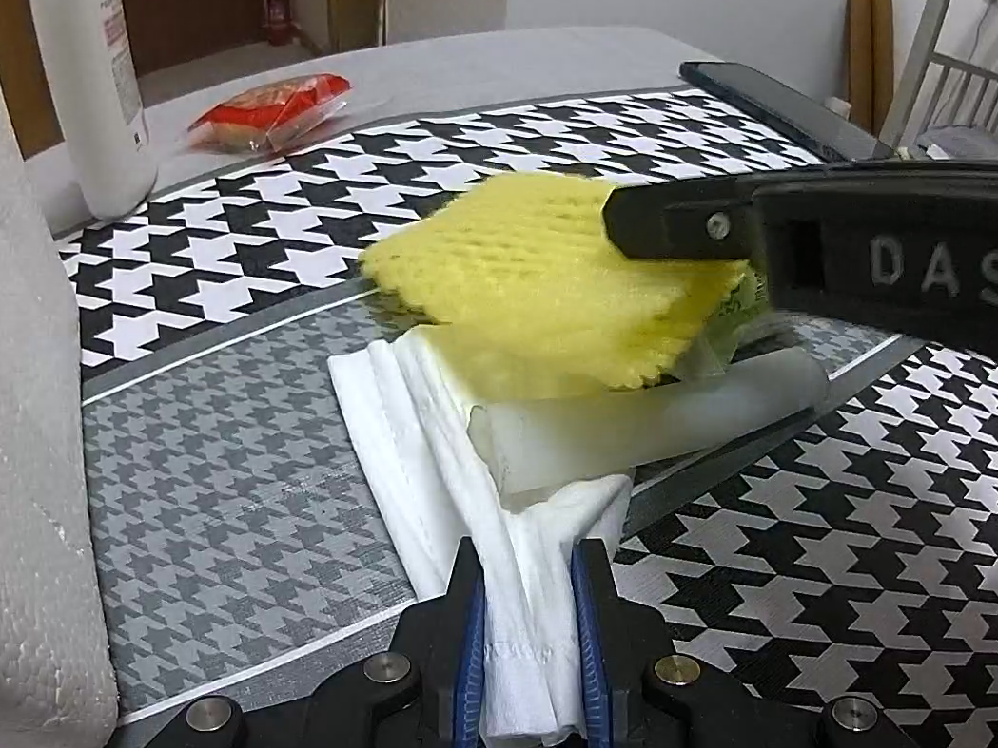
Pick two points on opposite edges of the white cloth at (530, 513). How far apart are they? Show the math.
Real size ≈ 5.6 cm
Edges: (404, 567), (624, 474)
Apparent size = √((624 - 404)² + (567 - 474)²) = 239 px
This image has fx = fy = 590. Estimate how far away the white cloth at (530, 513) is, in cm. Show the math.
Depth = focal length × real size / apparent size = 590 × 5.6 / 239 = 13.8 cm
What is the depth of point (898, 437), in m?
0.167
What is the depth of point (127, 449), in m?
0.141
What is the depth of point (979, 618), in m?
0.125
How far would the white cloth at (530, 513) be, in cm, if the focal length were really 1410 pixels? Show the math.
Depth = focal length × real size / apparent size = 1410 × 5.6 / 239 = 33.0 cm
